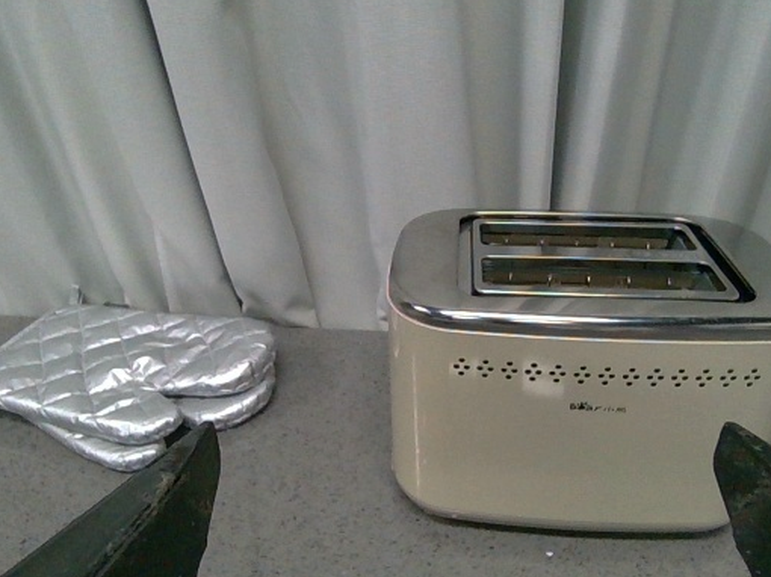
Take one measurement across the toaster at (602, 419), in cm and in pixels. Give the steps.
Real size ~ 21.9 cm
Edge pixels: (600, 531), (607, 213)
Apparent size = sqrt((607 - 600)**2 + (531 - 213)**2) = 318 px
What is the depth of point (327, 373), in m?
0.572
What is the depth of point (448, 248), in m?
0.387
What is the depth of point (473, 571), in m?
0.390
